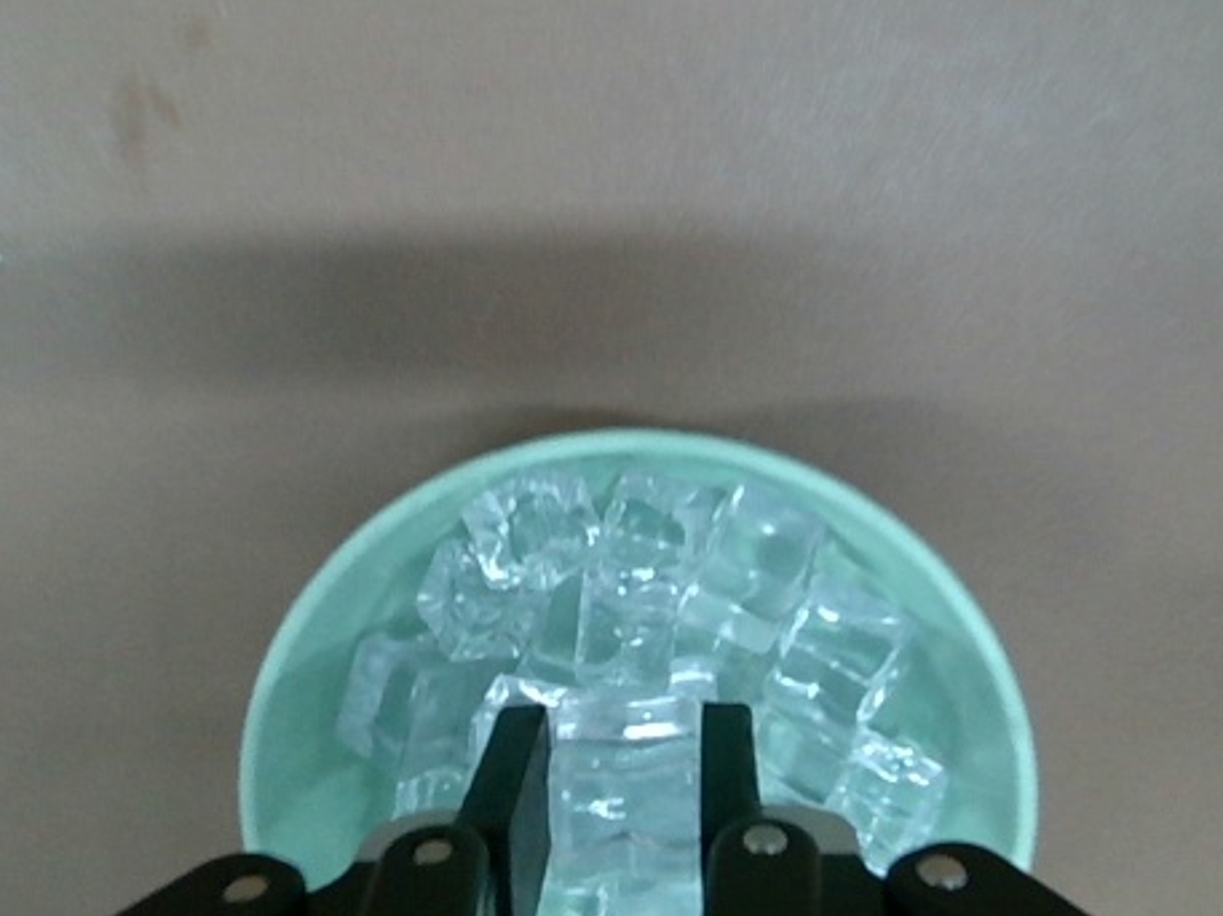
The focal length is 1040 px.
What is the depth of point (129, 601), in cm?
22.5
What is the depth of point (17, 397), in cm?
21.7
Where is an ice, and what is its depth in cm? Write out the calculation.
Location: (533, 528)
Opposite edges: (471, 551), (594, 514)
Size in pixels = √((594 − 471)² + (551 − 514)²) = 128 px
True size ≈ 2.4 cm
Depth = focal length × true size / size in pixels = 1040 × 2.4 / 128 = 19.5 cm
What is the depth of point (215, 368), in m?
0.22
